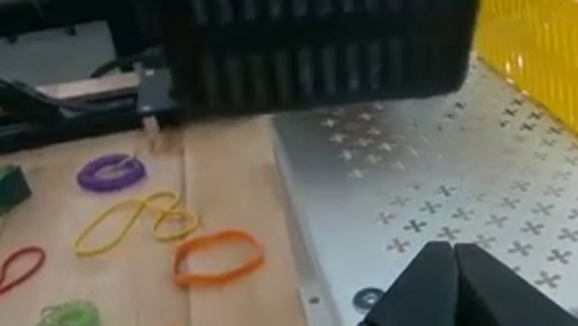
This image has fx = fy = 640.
Question: For the log: distance between the point at (103, 273) and the point at (89, 214), in meters? Tell me briefly.
Answer: Just about 0.087 m.

Question: For the log: distance between the point at (555, 36) and the point at (34, 319), in meters? Tell me briefly.
Answer: Just about 0.347 m.

Question: For the log: distance between the point at (330, 251) and the point at (72, 155), in meters? Tell me briefly.
Answer: Just about 0.483 m.

